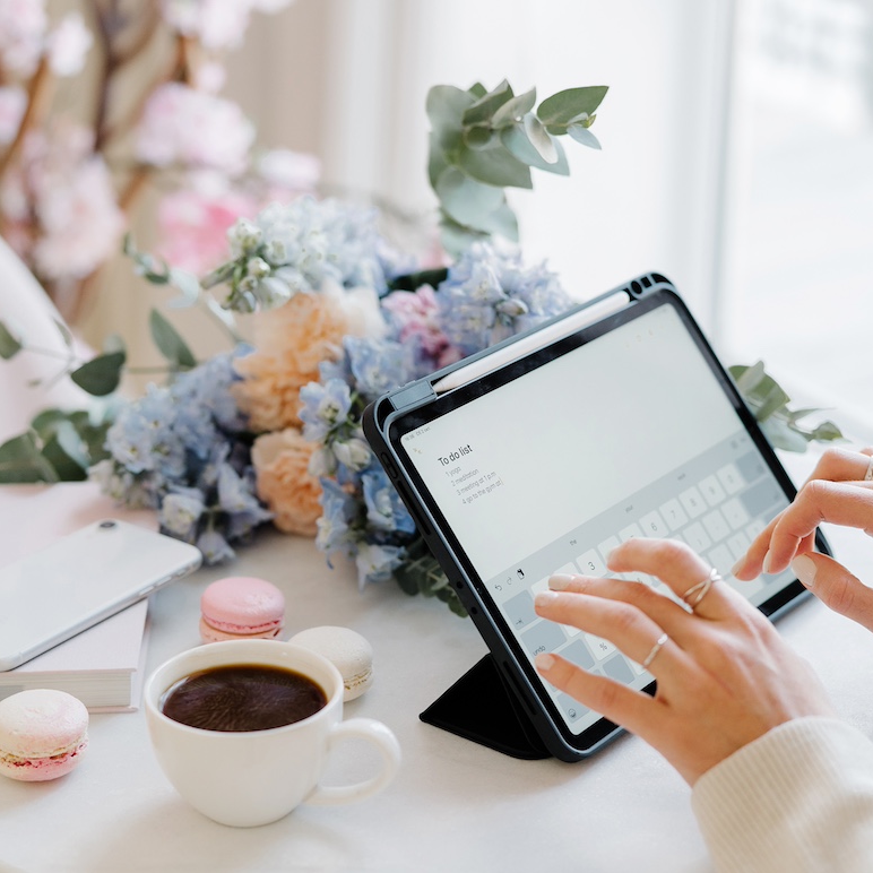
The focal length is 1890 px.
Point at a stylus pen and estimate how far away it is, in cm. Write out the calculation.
Pixel: (532, 342)
Opposite edges: (433, 389), (629, 296)
Size in pixels = sqrt((629 - 433)^2 + (389 - 296)^2) = 217 px
Physical size ≈ 11.5 cm
Depth = focal length * physical size / size in pixels = 1890 * 11.5 / 217 = 100.2 cm
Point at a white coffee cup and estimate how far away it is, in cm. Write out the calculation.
Pixel: (260, 753)
Opposite edges: (146, 726), (398, 761)
Size in pixels = sqrt((398 - 146)^2 + (761 - 726)^2) = 254 px
Physical size ≈ 11.5 cm
Depth = focal length * physical size / size in pixels = 1890 * 11.5 / 254 = 85.6 cm
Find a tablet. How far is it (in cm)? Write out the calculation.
Pixel: (580, 477)
Opposite edges: (478, 628), (690, 314)
Size in pixels = sqrt((690 - 478)^2 + (628 - 314)^2) = 379 px
Physical size ≈ 19.8 cm
Depth = focal length * physical size / size in pixels = 1890 * 19.8 / 379 = 98.7 cm
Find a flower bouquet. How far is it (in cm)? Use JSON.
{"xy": [313, 361], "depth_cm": 108.7}
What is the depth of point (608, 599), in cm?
88.5
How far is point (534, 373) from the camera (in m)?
0.991
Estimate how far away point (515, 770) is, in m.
0.914
